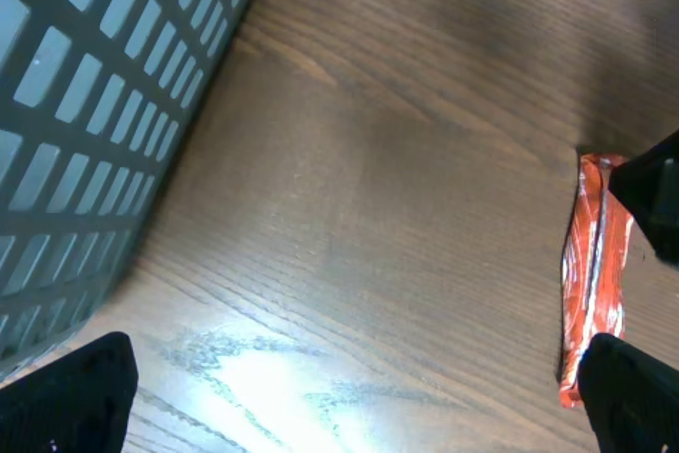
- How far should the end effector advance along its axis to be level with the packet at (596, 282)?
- 20.2 centimetres.
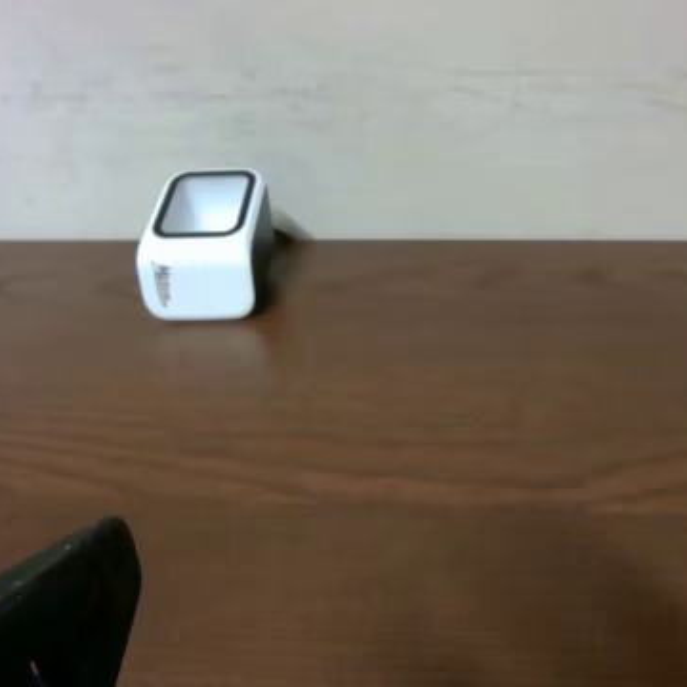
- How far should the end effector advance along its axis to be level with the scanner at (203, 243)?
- 37.3 centimetres.
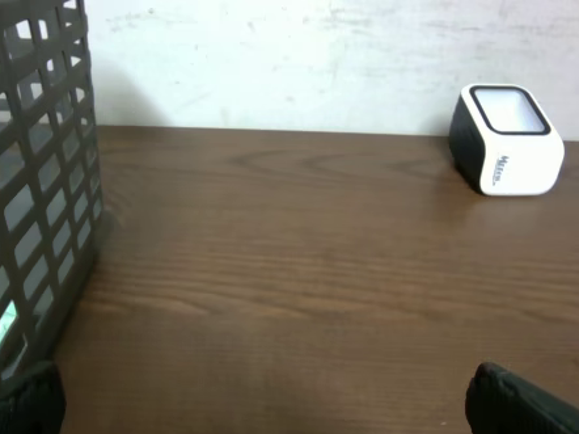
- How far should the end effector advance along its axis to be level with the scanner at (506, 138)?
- 36.7 centimetres.
